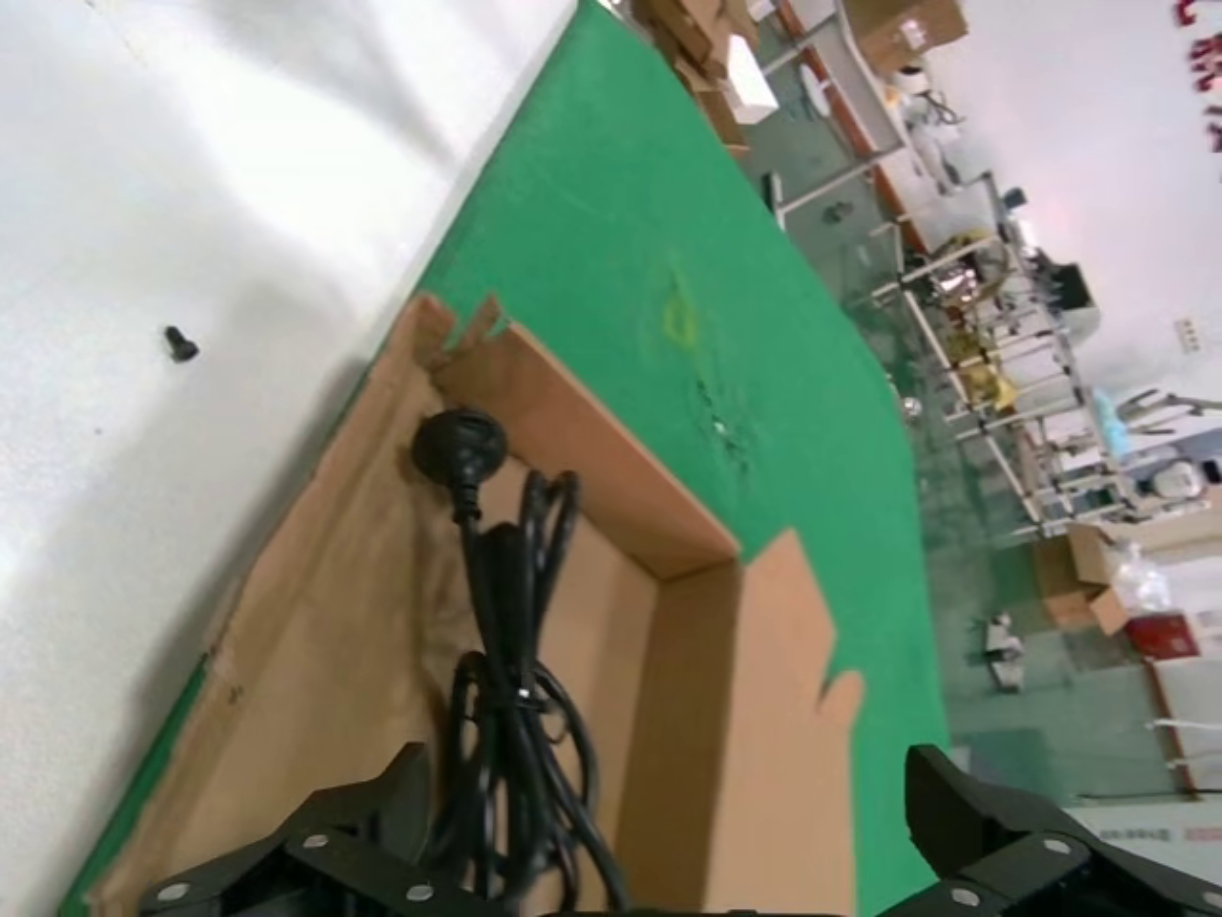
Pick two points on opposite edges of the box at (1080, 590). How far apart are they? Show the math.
Physical size ≈ 58.6 cm
Endpoints: (1064, 536), (1091, 626)
Apparent size = √((1091 − 1064)² + (626 − 536)²) = 94 px
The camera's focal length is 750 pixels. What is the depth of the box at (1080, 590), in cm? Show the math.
Depth = focal length × physical size / apparent size = 750 × 58.6 / 94 = 467.6 cm
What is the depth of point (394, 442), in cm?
30.1
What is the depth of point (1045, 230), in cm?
441.0
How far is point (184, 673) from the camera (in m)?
0.22
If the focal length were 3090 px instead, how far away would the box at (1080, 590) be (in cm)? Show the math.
Depth = focal length × physical size / apparent size = 3090 × 58.6 / 94 = 1926.3 cm
